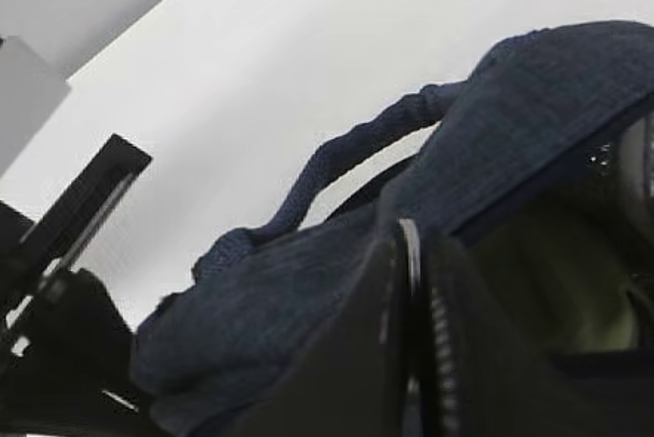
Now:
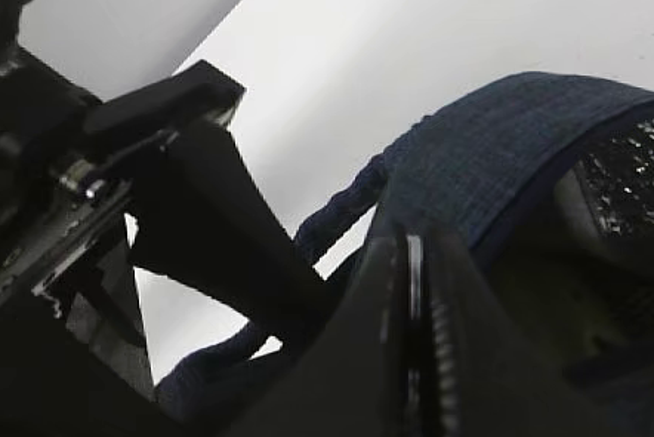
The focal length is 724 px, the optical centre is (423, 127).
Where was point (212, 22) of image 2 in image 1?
[91, 49]
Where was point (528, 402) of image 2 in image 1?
on the gripper
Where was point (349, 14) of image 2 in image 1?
[247, 46]
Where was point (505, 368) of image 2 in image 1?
on the gripper
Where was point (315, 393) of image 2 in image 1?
on the gripper
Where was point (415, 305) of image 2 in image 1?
on the gripper
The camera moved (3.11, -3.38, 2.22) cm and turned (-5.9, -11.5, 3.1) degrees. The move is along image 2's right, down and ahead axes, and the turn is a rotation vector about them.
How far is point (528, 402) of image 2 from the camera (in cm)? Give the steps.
Match in image 1: it moves with the camera, so can't triangulate
Depth ≈ 7.3 cm
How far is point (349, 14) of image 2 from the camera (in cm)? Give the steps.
Match in image 1: (247, 46)
Lens distortion: small
Corrected for the turn = (247, 46) rotated by (5.9, 11.5, -3.1) degrees = (388, -22)
Shift in x = 388 − 349 = 39 px
Pixels from centre = 388 − 423 = -35 px
Depth = (focal length × move right − pixels from centre × move ahead) / shift = (724 × 3.11 − (-35) × 2.22) / 39 = (2251.64 − (-77.7)) / 39 = 2329.34 / 39 = 59.7 cm
